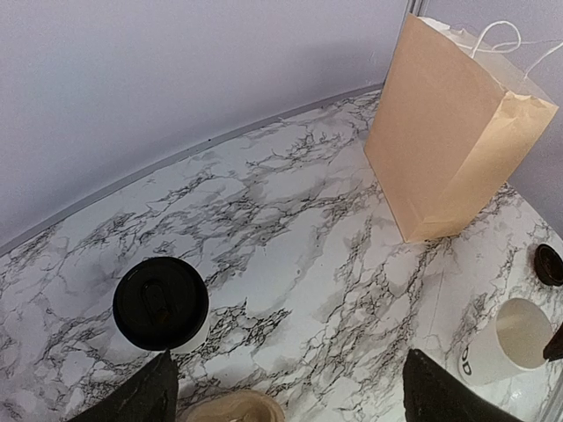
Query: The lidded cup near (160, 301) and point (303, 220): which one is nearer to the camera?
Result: lidded cup near (160, 301)
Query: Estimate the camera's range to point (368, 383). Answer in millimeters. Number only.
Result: 305
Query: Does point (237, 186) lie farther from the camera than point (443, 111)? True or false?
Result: true
